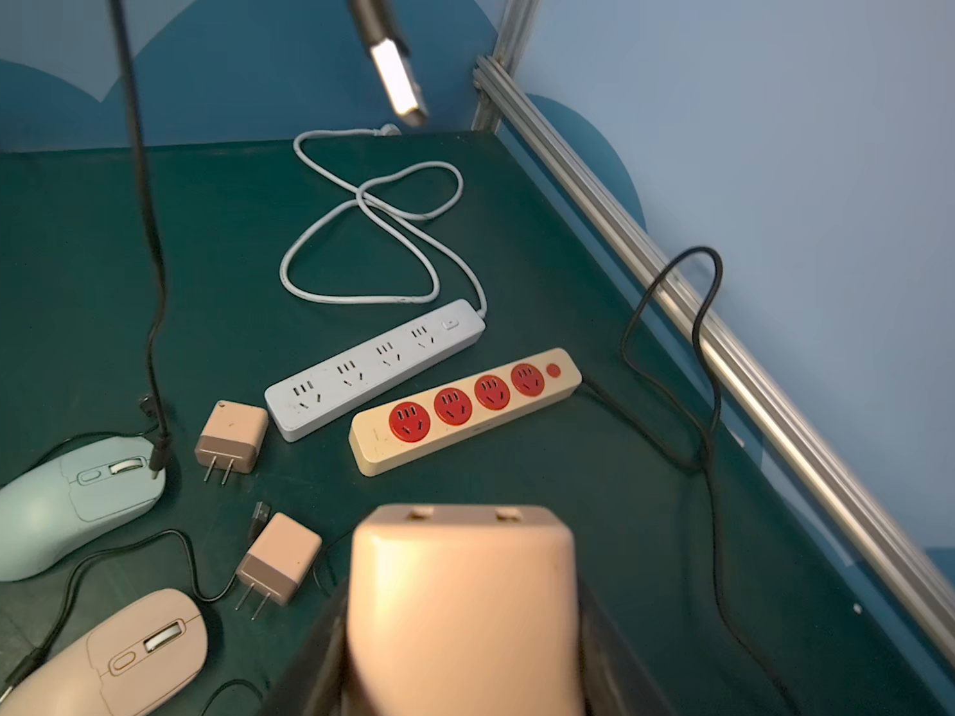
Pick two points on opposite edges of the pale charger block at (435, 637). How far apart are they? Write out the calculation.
True size: about 4.0 cm
Edges: (347, 637), (578, 638)
Size in the image = sqrt((578 - 347)^2 + (638 - 637)^2) = 231 px
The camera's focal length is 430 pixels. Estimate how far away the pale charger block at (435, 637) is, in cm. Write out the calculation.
Distance = focal length * true size / size in the image = 430 * 4.0 / 231 = 7.4 cm
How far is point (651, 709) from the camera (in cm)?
6.6
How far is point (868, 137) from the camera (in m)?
0.383
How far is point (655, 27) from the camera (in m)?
0.521
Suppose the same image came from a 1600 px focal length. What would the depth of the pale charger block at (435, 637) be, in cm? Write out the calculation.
Distance = focal length * true size / size in the image = 1600 * 4.0 / 231 = 27.7 cm
